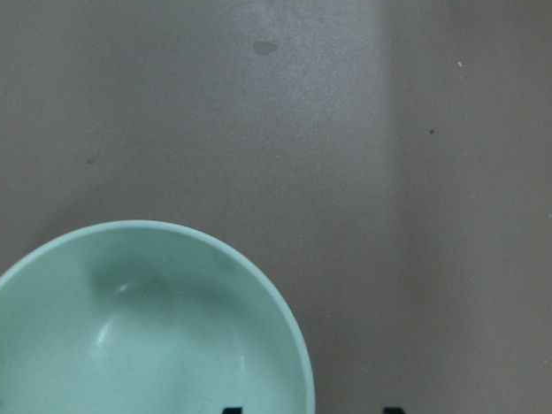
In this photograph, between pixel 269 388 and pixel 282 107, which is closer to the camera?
pixel 269 388

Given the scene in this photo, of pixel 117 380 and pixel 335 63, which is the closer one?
pixel 117 380

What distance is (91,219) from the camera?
0.213 metres

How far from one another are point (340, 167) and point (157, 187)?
0.098 meters

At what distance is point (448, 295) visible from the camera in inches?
8.40

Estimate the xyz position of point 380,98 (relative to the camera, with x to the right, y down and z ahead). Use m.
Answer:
(0.058, -0.060, 0.226)

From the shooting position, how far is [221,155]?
0.721ft

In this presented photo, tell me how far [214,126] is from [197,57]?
4.1 cm

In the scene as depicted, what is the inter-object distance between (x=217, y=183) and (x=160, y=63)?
0.245 ft

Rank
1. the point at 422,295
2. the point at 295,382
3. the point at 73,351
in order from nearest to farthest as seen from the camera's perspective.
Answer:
the point at 295,382 → the point at 73,351 → the point at 422,295

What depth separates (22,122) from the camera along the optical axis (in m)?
0.219

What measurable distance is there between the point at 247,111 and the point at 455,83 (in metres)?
0.117

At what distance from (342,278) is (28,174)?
17.4 cm

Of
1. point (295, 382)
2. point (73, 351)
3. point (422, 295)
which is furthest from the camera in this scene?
point (422, 295)

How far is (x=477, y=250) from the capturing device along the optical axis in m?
0.217

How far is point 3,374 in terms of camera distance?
0.167 metres

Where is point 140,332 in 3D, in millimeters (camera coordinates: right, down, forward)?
(-66, 61, 201)

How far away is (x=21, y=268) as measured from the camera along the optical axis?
15.4 centimetres

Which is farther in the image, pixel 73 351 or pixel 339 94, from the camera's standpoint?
pixel 339 94

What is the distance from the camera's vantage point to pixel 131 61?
0.225m

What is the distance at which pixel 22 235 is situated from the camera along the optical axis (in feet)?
0.693

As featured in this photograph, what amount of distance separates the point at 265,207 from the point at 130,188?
0.072 metres

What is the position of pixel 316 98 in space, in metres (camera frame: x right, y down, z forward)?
(0.022, -0.060, 0.225)
